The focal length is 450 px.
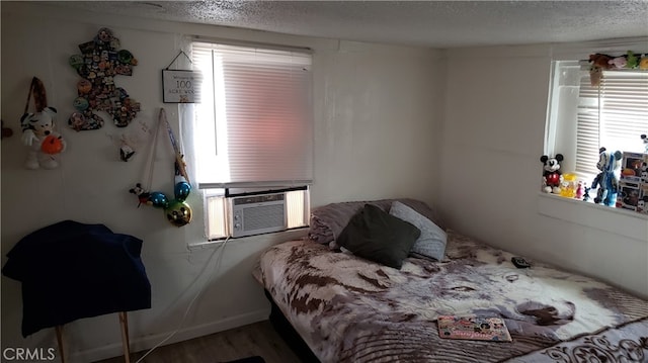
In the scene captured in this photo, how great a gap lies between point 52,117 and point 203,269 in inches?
51.0

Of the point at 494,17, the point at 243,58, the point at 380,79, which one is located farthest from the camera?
the point at 380,79

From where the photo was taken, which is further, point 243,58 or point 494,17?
point 243,58

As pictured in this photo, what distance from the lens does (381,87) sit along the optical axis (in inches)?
140

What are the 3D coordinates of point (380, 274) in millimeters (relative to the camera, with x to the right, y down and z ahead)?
(344, 571, 2748)

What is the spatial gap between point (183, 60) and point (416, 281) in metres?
1.97

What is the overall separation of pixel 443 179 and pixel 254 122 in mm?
1796

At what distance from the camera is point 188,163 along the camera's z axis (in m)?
2.88

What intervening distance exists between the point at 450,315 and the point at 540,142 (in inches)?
59.0

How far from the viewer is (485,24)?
7.29ft

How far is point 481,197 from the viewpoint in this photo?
11.7 feet

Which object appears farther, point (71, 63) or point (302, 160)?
point (302, 160)

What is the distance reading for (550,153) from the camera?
121 inches

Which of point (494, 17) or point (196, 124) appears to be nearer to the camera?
point (494, 17)

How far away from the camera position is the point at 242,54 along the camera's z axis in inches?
116

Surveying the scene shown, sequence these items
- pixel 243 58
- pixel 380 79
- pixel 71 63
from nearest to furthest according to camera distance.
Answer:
1. pixel 71 63
2. pixel 243 58
3. pixel 380 79

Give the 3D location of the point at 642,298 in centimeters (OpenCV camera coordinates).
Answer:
(181, 67, 254)

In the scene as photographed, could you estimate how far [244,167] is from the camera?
120 inches

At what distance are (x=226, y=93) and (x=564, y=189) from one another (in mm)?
2324

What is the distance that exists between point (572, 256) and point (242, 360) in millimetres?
2186

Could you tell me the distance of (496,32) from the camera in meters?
2.50

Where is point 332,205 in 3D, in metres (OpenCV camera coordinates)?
(0.06, 0.18, 3.35)

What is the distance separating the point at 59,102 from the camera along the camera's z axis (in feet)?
8.18
